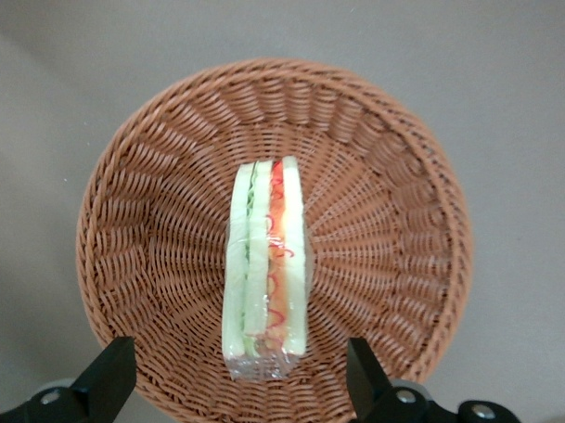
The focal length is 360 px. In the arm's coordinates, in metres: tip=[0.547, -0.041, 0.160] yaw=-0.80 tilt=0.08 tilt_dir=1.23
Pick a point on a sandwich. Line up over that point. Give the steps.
Sandwich: pixel (268, 269)
Where the gripper would land: (250, 316)
Offset right in the picture ≈ 0.010 m
Offset up in the picture ≈ 0.021 m
Picture right, in the arm's axes = (cos(yaw), sin(yaw)) = (cos(-0.80), sin(-0.80)) = (0.697, -0.717)
Picture up, in the arm's axes = (-sin(yaw), cos(yaw)) = (0.717, 0.697)
Move = offset right * picture right + offset up * picture up = 0.010 * (0.697, -0.717) + 0.021 * (0.717, 0.697) = (0.022, 0.007) m
Goal = tip + move = (0.547, -0.041) + (0.022, 0.007) = (0.569, -0.034) m
Length of the move = sqrt(0.022^2 + 0.007^2) = 0.023 m
Lined up already (within 0.02 m)? 0.023 >= 0.02, so no
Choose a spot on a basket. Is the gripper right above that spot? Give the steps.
Basket: pixel (389, 185)
Where the gripper would land: (250, 316)
Offset right in the picture ≈ 0.106 m
Offset up in the picture ≈ 0.072 m
Picture right, in the arm's axes = (cos(yaw), sin(yaw)) = (cos(-0.80), sin(-0.80)) = (0.697, -0.717)
Picture up, in the arm's axes = (-sin(yaw), cos(yaw)) = (0.717, 0.697)
Move = offset right * picture right + offset up * picture up = 0.106 * (0.697, -0.717) + 0.072 * (0.717, 0.697) = (0.126, -0.026) m
Goal = tip + move = (0.547, -0.041) + (0.126, -0.026) = (0.673, -0.067) m
Length of the move = sqrt(0.126^2 + (-0.026)^2) = 0.129 m
Lined up (within 0.02 m)? 0.129 >= 0.02, so no
